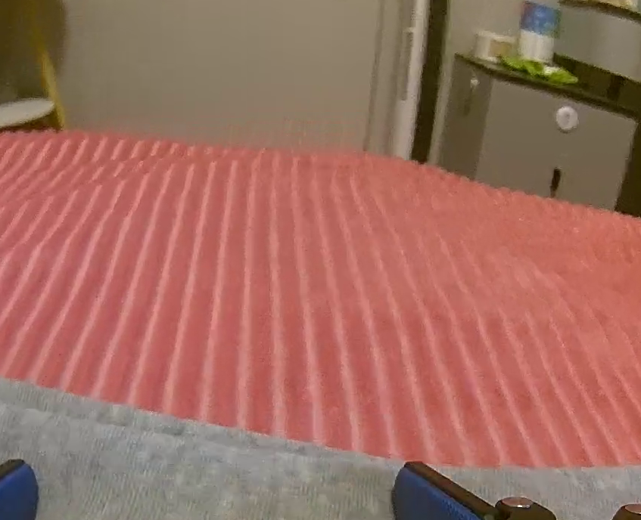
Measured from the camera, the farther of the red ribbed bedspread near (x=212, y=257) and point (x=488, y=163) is point (x=488, y=163).
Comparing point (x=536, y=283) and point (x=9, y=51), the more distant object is point (x=9, y=51).
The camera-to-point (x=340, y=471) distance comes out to 0.158 m.
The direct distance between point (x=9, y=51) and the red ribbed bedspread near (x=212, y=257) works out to 1.986 m.
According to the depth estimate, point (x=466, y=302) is 0.291 m from the camera.
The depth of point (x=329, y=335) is 0.248 m.
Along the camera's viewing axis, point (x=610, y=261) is 0.383 m out.
